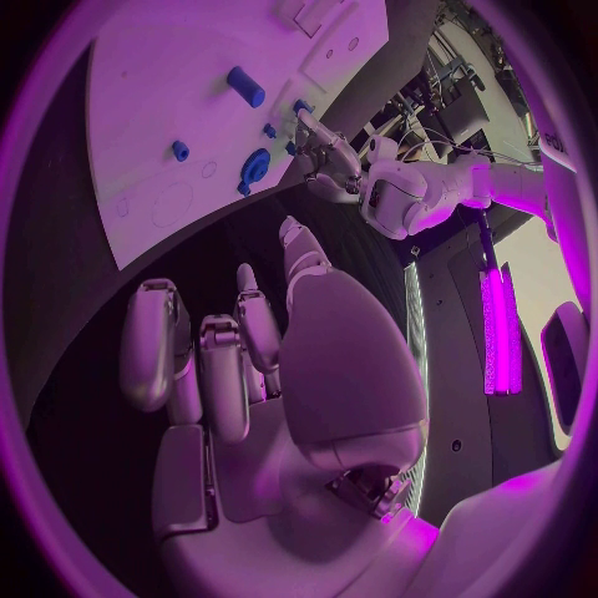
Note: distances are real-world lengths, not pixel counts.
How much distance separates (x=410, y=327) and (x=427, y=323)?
218 millimetres

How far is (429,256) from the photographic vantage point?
2122 millimetres

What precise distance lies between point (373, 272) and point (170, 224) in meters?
1.627

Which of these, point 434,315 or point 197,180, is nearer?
point 197,180

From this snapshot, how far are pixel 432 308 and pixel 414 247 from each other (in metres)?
1.083

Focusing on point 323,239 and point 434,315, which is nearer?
point 323,239

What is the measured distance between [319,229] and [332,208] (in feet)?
1.225

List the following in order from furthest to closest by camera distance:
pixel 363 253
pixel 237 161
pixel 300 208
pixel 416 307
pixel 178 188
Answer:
pixel 416 307 → pixel 363 253 → pixel 300 208 → pixel 237 161 → pixel 178 188

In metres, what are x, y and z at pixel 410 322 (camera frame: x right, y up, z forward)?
(1.406, -0.229, 1.749)

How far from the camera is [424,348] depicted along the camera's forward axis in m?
1.394

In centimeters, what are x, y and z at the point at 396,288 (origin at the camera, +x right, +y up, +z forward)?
(130.4, 10.3, 191.2)

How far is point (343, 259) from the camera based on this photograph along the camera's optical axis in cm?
119.5

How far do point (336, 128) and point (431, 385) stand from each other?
1.648 metres

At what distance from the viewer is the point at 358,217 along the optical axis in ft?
5.591

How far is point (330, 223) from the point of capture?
48.57 inches

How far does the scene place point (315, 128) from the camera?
19.7 centimetres

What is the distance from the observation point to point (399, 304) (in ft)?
5.983

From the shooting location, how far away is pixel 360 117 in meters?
0.419

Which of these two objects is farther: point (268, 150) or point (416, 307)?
point (416, 307)

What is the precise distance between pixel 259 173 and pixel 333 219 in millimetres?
1133

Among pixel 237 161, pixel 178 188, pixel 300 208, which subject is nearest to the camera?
pixel 178 188

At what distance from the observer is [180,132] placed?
100mm

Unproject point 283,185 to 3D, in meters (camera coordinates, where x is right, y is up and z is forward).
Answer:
(-0.033, 0.270, 0.456)
